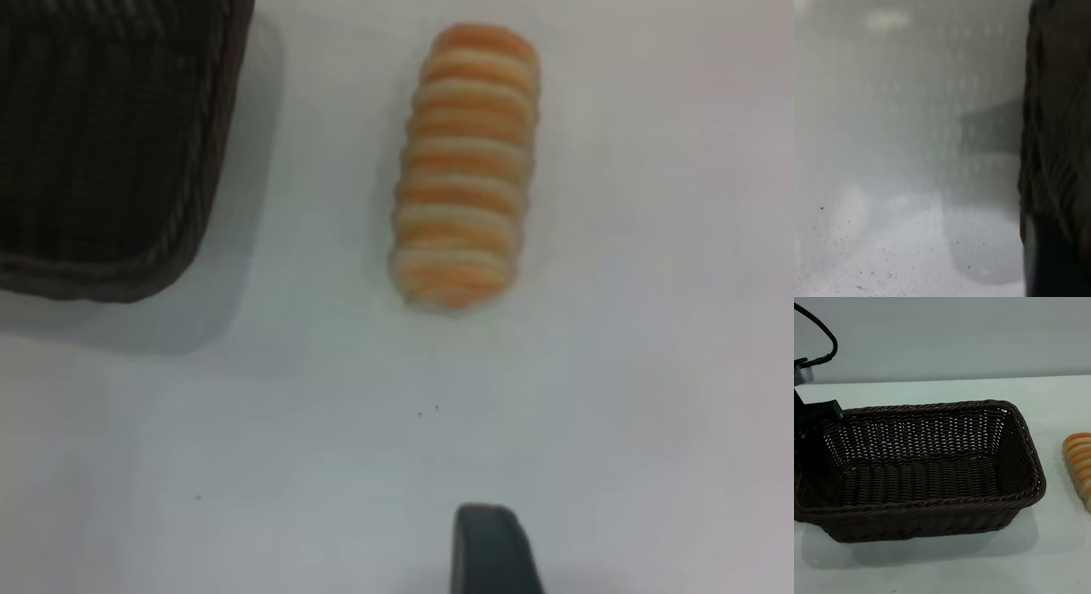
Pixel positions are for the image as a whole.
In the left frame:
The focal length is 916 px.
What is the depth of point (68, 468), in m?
0.44
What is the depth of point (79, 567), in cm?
42.9
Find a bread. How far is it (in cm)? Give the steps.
Position in the image: (464, 169)
Edge pixels: (448, 309), (484, 24)
Size in the image = sqrt((484 - 448)^2 + (309 - 24)^2) = 287 px
Physical size: about 14.4 cm
Depth = focal length * physical size / size in the image = 916 * 14.4 / 287 = 46.0 cm
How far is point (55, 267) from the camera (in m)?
0.36
